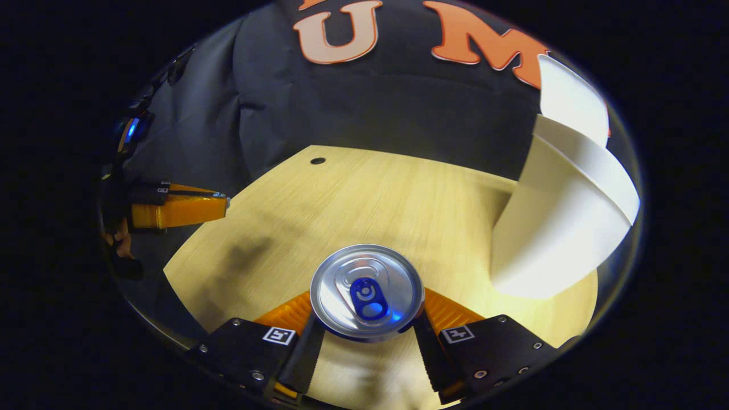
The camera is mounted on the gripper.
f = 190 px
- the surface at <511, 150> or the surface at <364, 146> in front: surface at <511, 150>
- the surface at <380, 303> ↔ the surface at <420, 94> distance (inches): 21
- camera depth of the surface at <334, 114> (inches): 21
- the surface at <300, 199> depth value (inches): 14
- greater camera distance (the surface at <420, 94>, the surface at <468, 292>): surface at <420, 94>
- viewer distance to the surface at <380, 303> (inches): 4
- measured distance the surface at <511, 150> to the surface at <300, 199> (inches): 24
